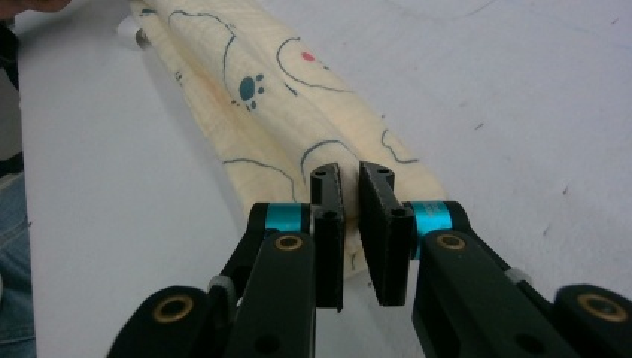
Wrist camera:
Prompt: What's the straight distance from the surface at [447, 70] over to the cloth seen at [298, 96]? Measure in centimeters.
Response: approximately 7.8 centimeters

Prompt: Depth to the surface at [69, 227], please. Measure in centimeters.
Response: approximately 18.3 centimeters

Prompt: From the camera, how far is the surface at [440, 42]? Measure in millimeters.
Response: approximately 179 millimeters

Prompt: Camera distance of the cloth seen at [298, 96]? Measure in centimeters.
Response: approximately 16.6 centimeters

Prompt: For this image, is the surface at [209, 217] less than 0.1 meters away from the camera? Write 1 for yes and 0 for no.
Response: 0

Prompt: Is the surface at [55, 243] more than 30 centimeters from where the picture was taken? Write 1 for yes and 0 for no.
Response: 0

